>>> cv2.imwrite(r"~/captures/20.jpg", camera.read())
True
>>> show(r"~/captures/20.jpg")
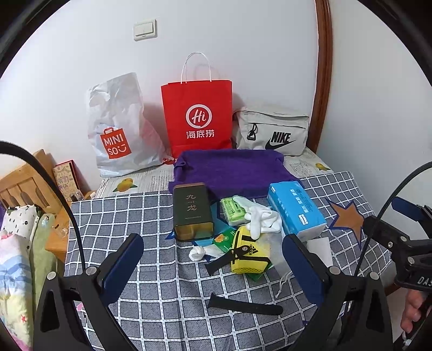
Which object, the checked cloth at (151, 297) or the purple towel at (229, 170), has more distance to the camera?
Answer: the purple towel
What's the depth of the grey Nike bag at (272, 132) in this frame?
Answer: 0.565 metres
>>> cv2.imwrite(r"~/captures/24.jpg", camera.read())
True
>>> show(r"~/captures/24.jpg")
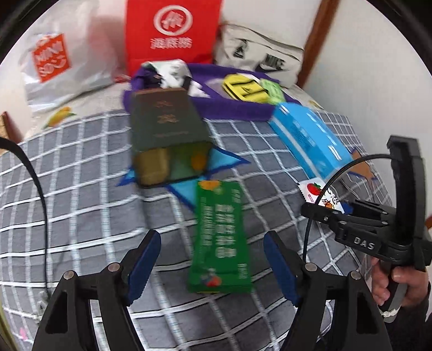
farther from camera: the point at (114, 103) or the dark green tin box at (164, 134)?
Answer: the point at (114, 103)
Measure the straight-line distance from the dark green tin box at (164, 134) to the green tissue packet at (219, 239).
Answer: 0.114 metres
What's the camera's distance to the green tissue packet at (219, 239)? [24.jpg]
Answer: 0.157 metres
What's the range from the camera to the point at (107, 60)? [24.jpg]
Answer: 0.262 metres
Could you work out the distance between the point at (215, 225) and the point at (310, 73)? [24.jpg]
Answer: 0.850 metres
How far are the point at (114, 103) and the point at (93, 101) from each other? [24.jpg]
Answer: 0.062 metres
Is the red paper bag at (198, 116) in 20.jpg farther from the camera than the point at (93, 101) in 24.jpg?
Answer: yes
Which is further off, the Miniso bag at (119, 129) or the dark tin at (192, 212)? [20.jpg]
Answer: the Miniso bag
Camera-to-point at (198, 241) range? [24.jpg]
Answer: 0.153 metres
